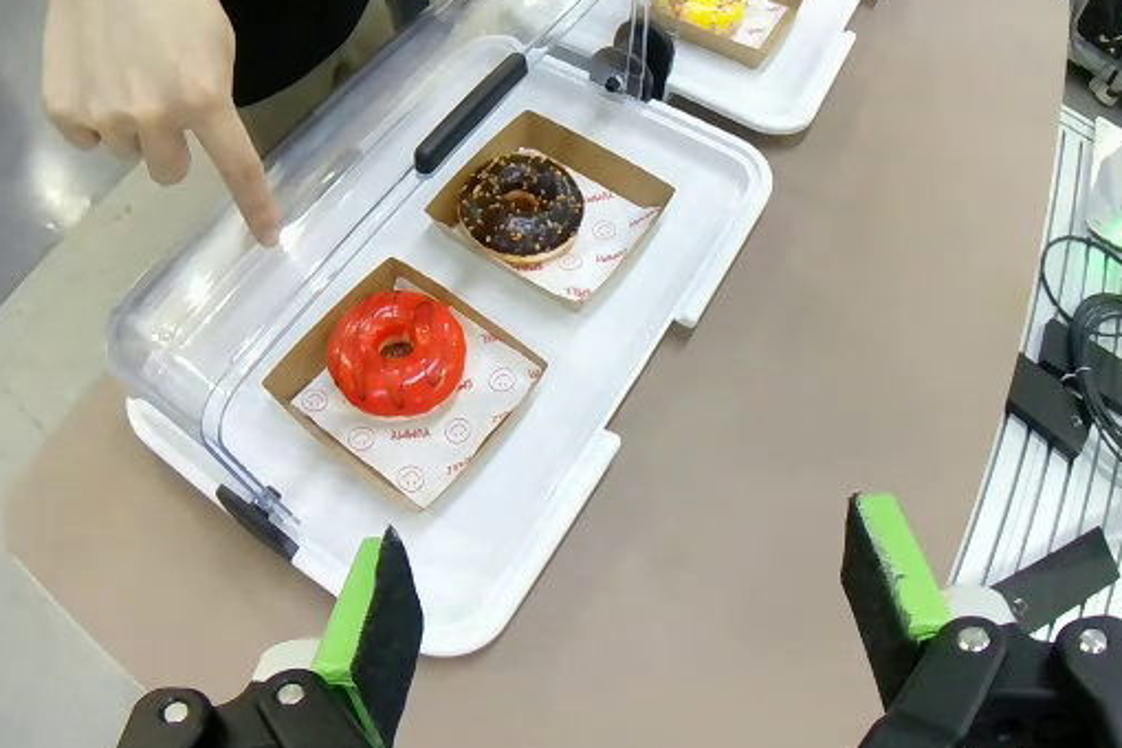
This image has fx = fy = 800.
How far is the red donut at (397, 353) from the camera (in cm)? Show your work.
Physical size ≈ 8.9 cm
Edge pixels: (328, 354), (465, 354)
Apparent size = 465 − 328 = 137 px
Distance = focal length × physical size / apparent size = 800 × 8.9 / 137 = 52.0 cm
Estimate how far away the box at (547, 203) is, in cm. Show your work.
Physical size ≈ 14.2 cm
Edge pixels: (473, 159), (632, 254)
Apparent size = √((632 − 473)² + (254 − 159)²) = 185 px
Distance = focal length × physical size / apparent size = 800 × 14.2 / 185 = 61.4 cm
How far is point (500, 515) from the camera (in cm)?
48.7
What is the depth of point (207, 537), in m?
0.477
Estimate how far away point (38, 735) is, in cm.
109.9
